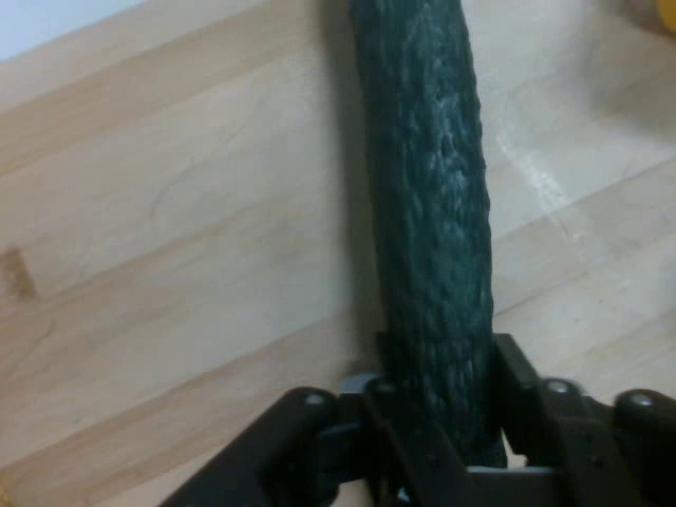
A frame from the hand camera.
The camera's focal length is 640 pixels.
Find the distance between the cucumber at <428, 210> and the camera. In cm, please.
It's roughly 16.6 cm from the lens.
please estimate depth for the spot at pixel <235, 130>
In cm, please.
Depth: 23.6 cm.
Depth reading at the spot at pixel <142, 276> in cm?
I'd estimate 22.5 cm.
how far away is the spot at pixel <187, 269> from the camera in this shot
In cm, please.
I'd say 22.5 cm.
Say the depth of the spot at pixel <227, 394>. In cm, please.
The spot at pixel <227, 394> sits about 21.7 cm away.
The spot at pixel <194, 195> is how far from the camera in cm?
Roughly 23.1 cm.
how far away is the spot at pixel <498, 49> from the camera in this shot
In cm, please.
Its depth is about 24.3 cm.
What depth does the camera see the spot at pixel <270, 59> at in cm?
Approximately 24.1 cm.
